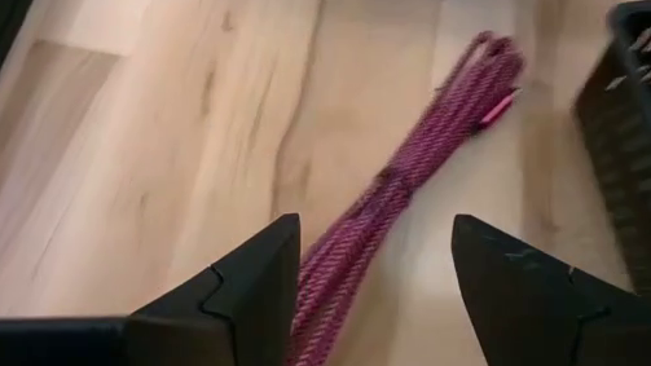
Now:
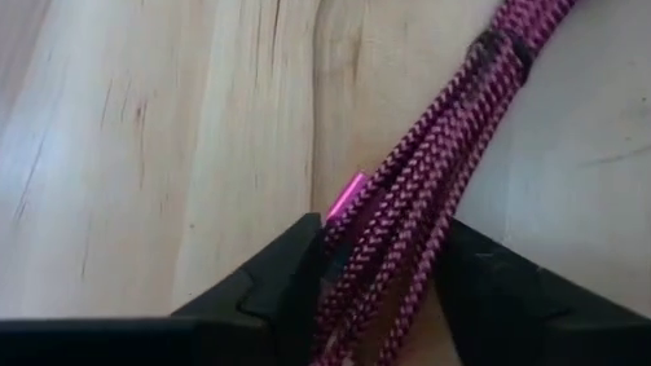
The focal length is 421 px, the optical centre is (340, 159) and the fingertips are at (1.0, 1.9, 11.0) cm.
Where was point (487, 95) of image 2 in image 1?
[380, 210]
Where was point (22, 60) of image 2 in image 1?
[57, 153]
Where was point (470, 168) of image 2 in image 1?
[362, 262]
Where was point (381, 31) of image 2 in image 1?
[324, 161]
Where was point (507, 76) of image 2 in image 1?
[396, 200]
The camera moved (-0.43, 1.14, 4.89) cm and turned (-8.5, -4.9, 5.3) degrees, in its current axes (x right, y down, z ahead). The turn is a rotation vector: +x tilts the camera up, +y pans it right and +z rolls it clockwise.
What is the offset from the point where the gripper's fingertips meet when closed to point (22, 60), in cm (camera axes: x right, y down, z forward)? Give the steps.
Match in image 1: (57, 153)
Lens distortion: small
With the camera's turn undone = (57, 153) rotated by (8.5, 4.9, -5.3) degrees = (102, 116)
Disparity in x = 102 − 22 = 80 px
Pixels from centre = 102 − 340 = -238 px
Depth = (focal length × move right − pixels from centre × move ahead) ÷ disparity = (421 × (-0.43) − (-238) × 4.89) ÷ 80 = (-181.03 − (-1163.82)) ÷ 80 = 982.79 ÷ 80 = 12.3 cm
Right of the camera = (x − centre x) × depth ÷ focal length = (22 − 340) × 12.3 ÷ 421 = -9.3 cm
Down from the camera = (y − centre y) × depth ÷ focal length = (60 − 159) × 12.3 ÷ 421 = -2.9 cm
Offset = (right, down, depth) − fingertips = (-9.3, -2.9, 12.3) − (1.0, 1.9, 11.0) = (-10.3, -4.8, 1.3) cm
Would closing now pinch that exact spot? no
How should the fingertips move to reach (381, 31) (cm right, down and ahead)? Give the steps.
Match in image 1: (324, 161)
Lens distortion: small
With the camera's turn undone = (324, 161) rotated by (8.5, 4.9, -5.3) degrees = (357, 98)
Disparity in y = 98 − 31 = 67 px
Pixels from centre = 98 − 159 = -61 px
Depth = (focal length × move down − pixels from centre × move ahead) ÷ disparity = (421 × 1.14 − (-61) × 4.89) ÷ 67 = (479.94 − (-298.29)) ÷ 67 = 778.23 ÷ 67 = 11.6 cm
Right of the camera = (x − centre x) × depth ÷ focal length = (381 − 340) × 11.6 ÷ 421 = 1.1 cm
Down from the camera = (y − centre y) × depth ÷ focal length = (31 − 159) × 11.6 ÷ 421 = -3.5 cm
Offset = (right, down, depth) − fingertips = (1.1, -3.5, 11.6) − (1.0, 1.9, 11.0) = (0.1, -5.4, 0.6) cm
Would closing now pinch that exact spot? no
